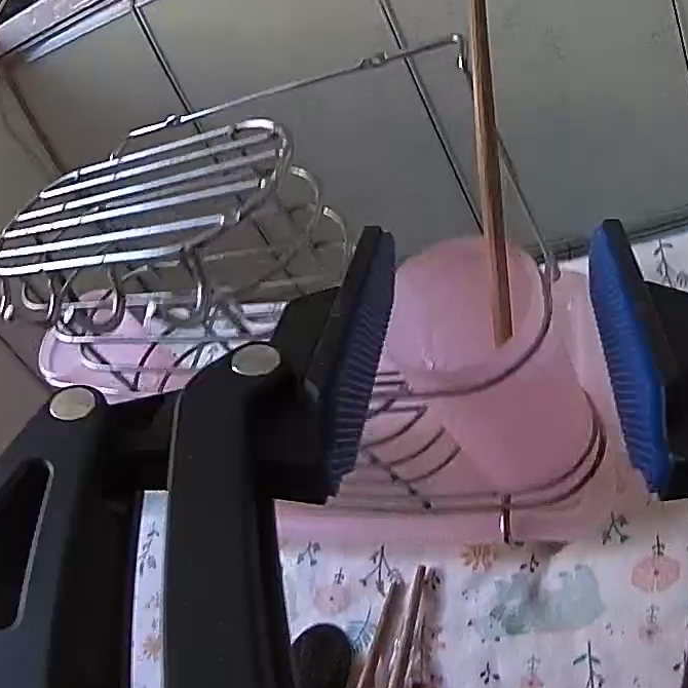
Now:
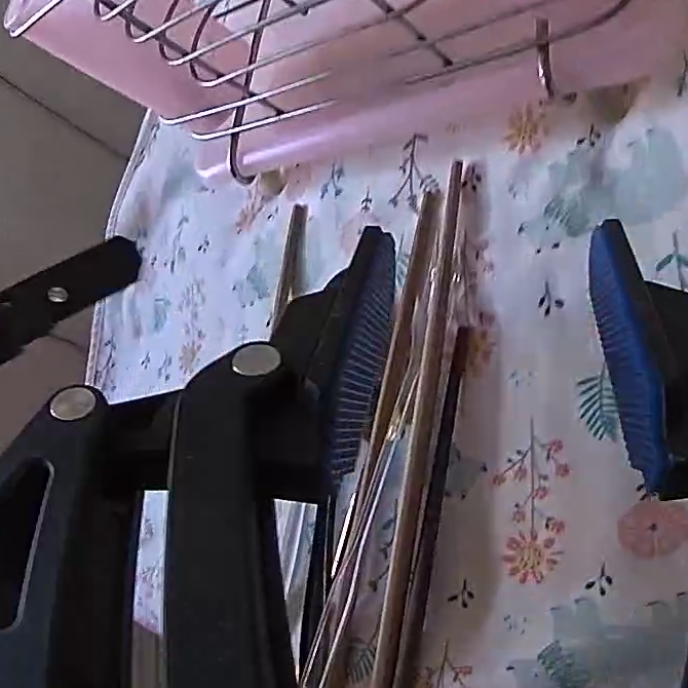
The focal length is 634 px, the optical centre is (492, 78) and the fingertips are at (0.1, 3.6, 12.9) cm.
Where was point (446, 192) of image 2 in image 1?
[411, 587]
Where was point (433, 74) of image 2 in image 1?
[413, 510]
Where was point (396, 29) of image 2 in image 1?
[396, 487]
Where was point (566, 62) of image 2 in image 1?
[522, 522]
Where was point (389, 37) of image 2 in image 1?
[388, 489]
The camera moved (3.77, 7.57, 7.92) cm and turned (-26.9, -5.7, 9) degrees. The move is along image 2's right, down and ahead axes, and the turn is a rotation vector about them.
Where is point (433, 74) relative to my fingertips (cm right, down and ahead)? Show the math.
Same point in image 1: (413, 510)
Lens distortion: large, but it mostly cancels out here
With the camera's turn undone = (413, 510) rotated by (26.9, 5.7, -9) degrees = (521, 161)
Shift in x = 521 - 433 = 88 px
Pixels from centre = 521 - 492 = 29 px
Depth = (focal length * move right - pixels from centre * move ahead) / shift = (634 * 3.77 - 29 * 7.92) / 88 = (2390.18 - 229.68) / 88 = 2160.5 / 88 = 24.6 cm
Right of the camera = (x - centre x) * depth / focal length = (433 - 492) * 24.6 / 634 = -2.3 cm
Down from the camera = (y - centre y) * depth / focal length = (74 - 78) * 24.6 / 634 = -0.2 cm
Offset = (right, down, depth) - fingertips = (-2.3, -0.2, 24.6) - (0.1, 3.6, 12.9) = (-2.4, -3.8, 11.7) cm
Between the fingers? no
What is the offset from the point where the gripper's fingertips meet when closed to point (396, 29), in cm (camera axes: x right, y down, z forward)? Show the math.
Same point in image 1: (396, 487)
Lens distortion: too large to triangulate
Estimated depth ~ 26.4 cm
Right of the camera = (x - centre x) * depth / focal length = (396 - 492) * 26.4 / 634 = -4.0 cm
Down from the camera = (y - centre y) * depth / focal length = (29 - 78) * 26.4 / 634 = -2.0 cm
Offset = (right, down, depth) - fingertips = (-4.0, -2.0, 26.4) - (0.1, 3.6, 12.9) = (-4.1, -5.6, 13.5) cm
Between the fingers? no
